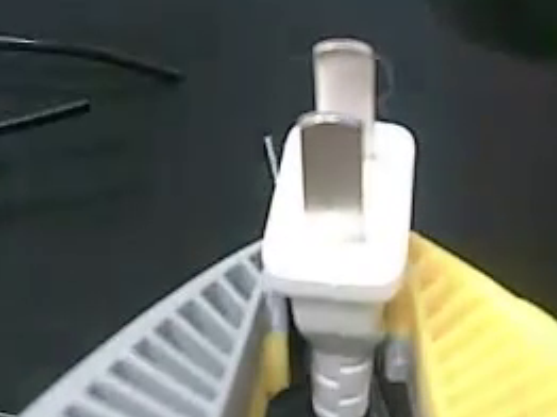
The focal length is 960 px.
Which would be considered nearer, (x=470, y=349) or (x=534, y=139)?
(x=470, y=349)

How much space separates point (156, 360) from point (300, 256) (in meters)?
0.02

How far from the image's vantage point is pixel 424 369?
10.0cm

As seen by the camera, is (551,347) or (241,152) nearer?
(551,347)

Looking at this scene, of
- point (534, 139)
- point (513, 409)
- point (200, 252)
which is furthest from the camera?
point (534, 139)

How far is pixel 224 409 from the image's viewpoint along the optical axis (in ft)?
0.31

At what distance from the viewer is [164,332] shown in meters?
0.11

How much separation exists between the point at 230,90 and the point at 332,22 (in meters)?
0.07

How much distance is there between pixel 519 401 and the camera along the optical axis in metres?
0.09

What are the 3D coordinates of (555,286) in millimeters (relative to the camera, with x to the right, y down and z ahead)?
(95, 27, 330)

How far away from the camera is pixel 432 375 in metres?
0.10

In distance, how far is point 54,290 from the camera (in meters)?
0.31

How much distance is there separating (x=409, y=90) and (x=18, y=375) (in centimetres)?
20.0

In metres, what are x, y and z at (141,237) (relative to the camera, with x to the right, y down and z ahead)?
(-0.045, 0.009, 0.332)

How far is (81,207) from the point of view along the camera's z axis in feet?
1.12

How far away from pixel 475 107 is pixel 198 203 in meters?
0.13

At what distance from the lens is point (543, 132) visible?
39.5 cm

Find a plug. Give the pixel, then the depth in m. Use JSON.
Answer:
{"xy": [339, 211], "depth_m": 0.109}
